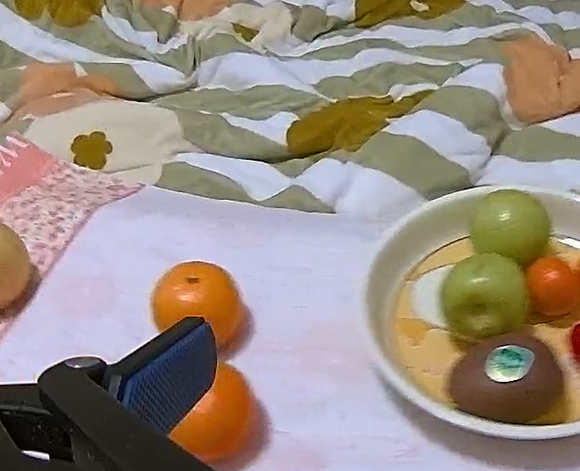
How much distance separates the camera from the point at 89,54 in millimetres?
1133

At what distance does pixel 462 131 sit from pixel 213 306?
54.2cm

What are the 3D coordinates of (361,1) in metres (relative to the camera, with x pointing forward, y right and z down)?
(1.222, 0.137, -0.473)

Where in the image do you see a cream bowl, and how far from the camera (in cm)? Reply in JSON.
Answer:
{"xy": [396, 246], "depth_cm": 41.7}

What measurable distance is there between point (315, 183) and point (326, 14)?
563mm

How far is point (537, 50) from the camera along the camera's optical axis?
0.934 m

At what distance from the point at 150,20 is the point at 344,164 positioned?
2.020 feet

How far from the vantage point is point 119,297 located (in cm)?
46.0

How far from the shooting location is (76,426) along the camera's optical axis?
8.1 cm

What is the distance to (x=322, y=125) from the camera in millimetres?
897

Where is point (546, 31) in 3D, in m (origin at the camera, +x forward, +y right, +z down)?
(1.051, 0.462, -0.373)

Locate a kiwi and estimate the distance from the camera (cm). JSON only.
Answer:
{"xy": [507, 380], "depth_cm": 30.2}

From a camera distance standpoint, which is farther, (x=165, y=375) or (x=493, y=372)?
(x=493, y=372)

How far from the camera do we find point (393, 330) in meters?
0.390

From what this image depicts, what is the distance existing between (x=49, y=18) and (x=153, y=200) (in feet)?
2.738

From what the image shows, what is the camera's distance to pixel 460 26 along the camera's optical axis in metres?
1.114

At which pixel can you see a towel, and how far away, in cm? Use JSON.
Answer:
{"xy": [316, 288], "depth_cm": 43.8}

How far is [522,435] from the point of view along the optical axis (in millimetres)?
290

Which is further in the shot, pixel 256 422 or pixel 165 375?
pixel 256 422

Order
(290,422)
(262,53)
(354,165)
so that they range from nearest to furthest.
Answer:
1. (290,422)
2. (354,165)
3. (262,53)
